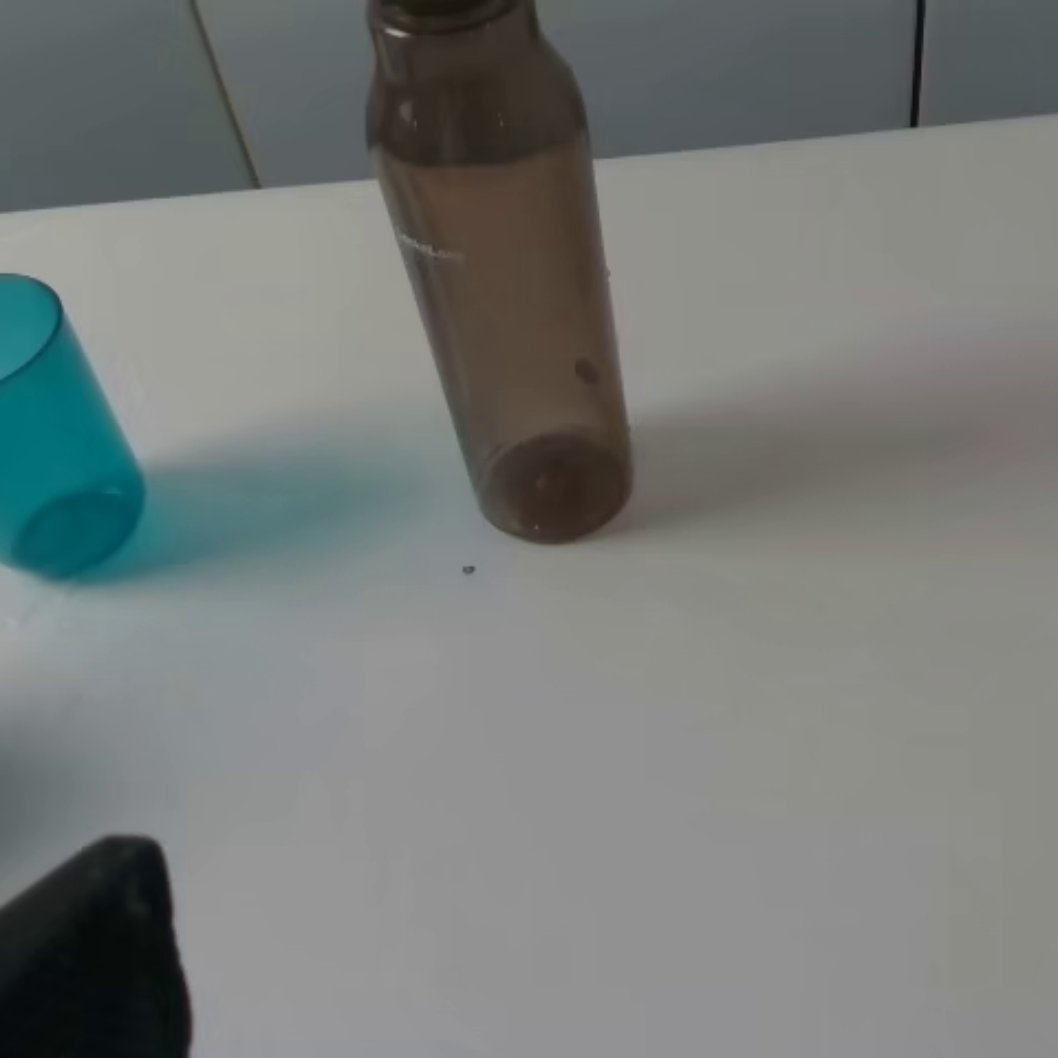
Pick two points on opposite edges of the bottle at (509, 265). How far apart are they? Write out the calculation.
True size ≈ 5.8 cm
Edges: (412, 279), (601, 252)
Size in pixels = sqrt((601 - 412)^2 + (279 - 252)^2) = 191 px
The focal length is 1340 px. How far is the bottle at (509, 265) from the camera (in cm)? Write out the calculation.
Depth = focal length * true size / size in pixels = 1340 * 5.8 / 191 = 40.7 cm
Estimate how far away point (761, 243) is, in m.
0.594
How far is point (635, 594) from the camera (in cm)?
46.9
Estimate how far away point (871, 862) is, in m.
0.398
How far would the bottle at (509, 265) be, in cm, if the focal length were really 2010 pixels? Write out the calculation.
Depth = focal length * true size / size in pixels = 2010 * 5.8 / 191 = 61.0 cm
